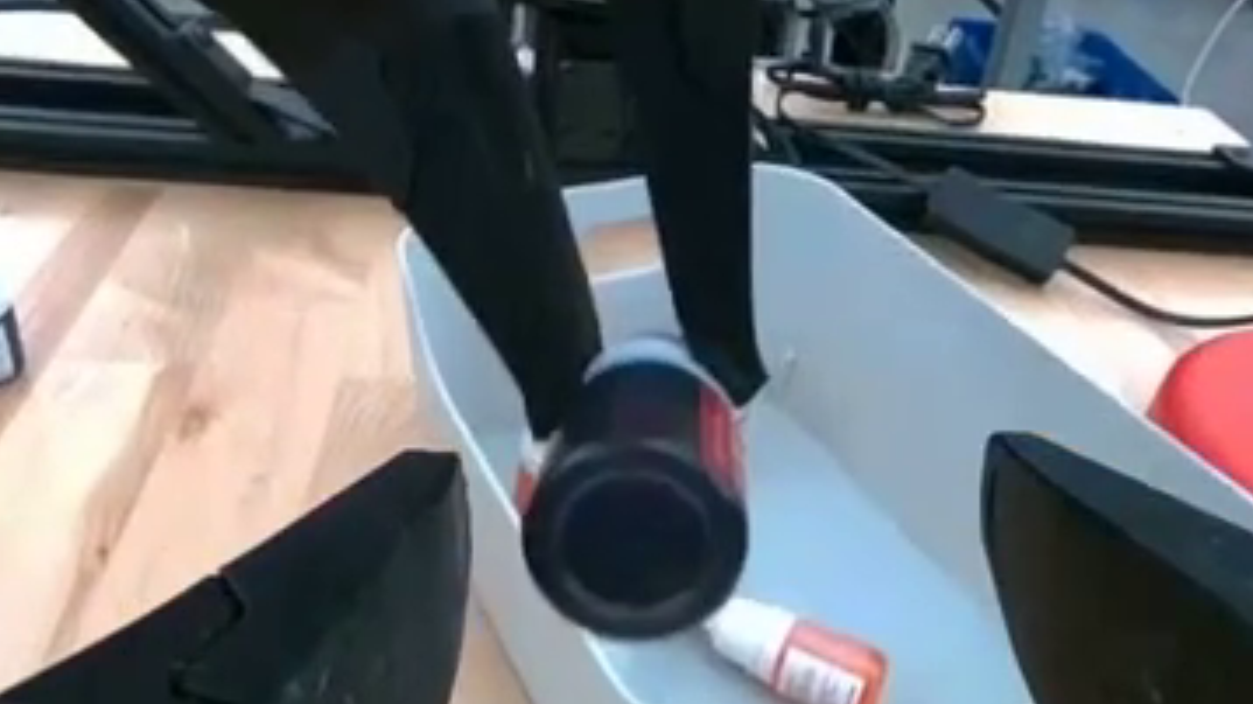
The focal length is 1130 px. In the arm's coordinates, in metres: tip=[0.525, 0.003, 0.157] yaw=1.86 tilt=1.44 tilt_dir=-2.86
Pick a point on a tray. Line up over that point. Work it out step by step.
Tray: pixel (901, 520)
Spot straight below the gripper: (730, 472)
Error right in the picture ≈ 0.084 m
Error up in the picture ≈ 0.173 m (as if seen from straight overhead; perspective puts the point's pixel below the landing spot)
Picture right, in the arm's axes = (cos(yaw), sin(yaw)) = (cos(1.86), sin(1.86)) = (-0.285, 0.958)
Picture up, in the arm's axes = (-sin(yaw), cos(yaw)) = (-0.958, -0.285)
Move = error right × picture right + error up × picture up = 0.084 × (-0.285, 0.958) + 0.173 × (-0.958, -0.285) = (-0.190, 0.031) m
Target = tip + move = (0.525, 0.003) + (-0.190, 0.031) = (0.335, 0.034) m
Length of the move = √((-0.190)² + 0.031²) = 0.193 m
Already lined up (within 0.02 m)? 0.193 ≥ 0.02, so no
